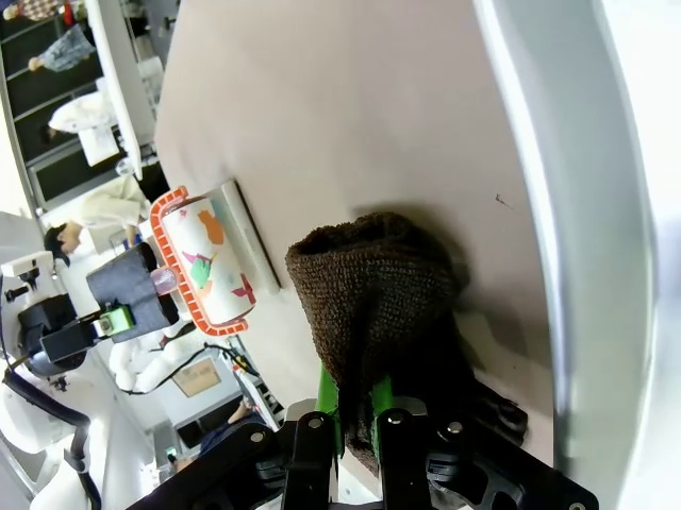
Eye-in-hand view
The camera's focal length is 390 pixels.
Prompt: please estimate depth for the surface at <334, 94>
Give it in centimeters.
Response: Roughly 15 cm.

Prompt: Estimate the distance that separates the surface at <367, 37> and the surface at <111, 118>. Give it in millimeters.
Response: Roughly 4749 mm.

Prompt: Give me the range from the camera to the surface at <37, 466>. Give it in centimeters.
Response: Roughly 197 cm.

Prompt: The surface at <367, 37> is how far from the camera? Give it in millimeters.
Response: Roughly 122 mm.

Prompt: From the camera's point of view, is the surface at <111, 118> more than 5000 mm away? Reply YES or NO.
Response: NO.

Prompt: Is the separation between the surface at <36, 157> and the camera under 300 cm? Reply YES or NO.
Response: NO.

